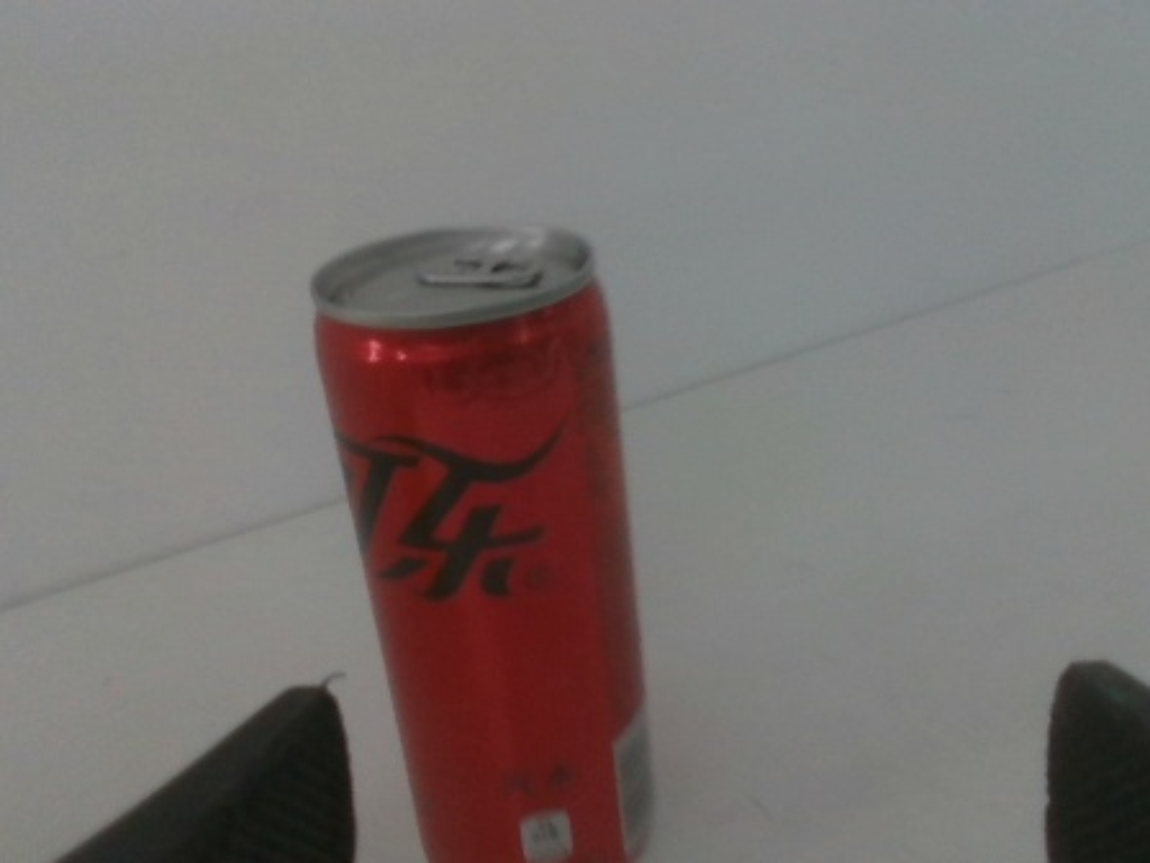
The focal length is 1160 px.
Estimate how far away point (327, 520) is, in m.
0.43
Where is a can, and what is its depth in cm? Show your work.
Location: (494, 556)
Endpoints: (371, 595), (627, 539)
Apparent size = sqrt((627 - 371)^2 + (595 - 539)^2) = 262 px
Physical size ≈ 5.3 cm
Distance from the camera = focal length * physical size / apparent size = 1160 * 5.3 / 262 = 23.5 cm
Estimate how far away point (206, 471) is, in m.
0.41
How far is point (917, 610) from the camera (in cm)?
36.4
